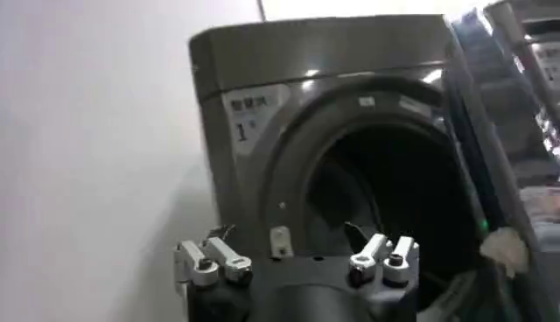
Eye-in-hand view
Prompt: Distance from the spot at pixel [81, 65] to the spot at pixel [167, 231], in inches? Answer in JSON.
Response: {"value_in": 31.6}

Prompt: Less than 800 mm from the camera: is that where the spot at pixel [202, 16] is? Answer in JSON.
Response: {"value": false}

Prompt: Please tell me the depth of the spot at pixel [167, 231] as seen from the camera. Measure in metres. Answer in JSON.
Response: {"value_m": 1.180}

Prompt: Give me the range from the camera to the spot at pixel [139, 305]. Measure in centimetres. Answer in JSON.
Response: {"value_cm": 109.3}

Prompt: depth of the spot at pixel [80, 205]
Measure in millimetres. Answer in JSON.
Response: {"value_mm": 1116}

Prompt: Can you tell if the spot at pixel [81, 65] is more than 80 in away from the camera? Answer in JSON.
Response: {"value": false}

